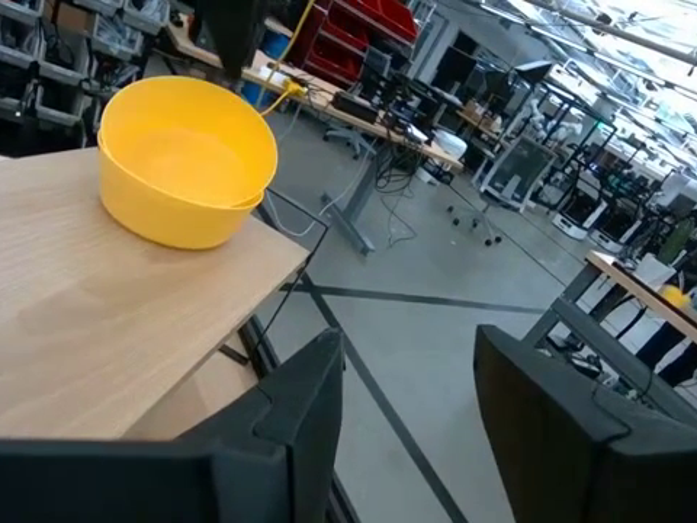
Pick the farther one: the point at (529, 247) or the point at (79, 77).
The point at (529, 247) lies farther out.
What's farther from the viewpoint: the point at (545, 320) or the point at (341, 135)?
The more distant is the point at (341, 135).
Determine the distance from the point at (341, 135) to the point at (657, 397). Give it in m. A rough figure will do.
It comes to 3.7 m.
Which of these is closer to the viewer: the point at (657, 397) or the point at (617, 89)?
Going with the point at (657, 397).
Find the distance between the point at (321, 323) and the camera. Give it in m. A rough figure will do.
Looks like 2.2 m.
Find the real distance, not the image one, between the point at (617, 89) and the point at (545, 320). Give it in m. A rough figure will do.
Around 3.3 m, point to point.
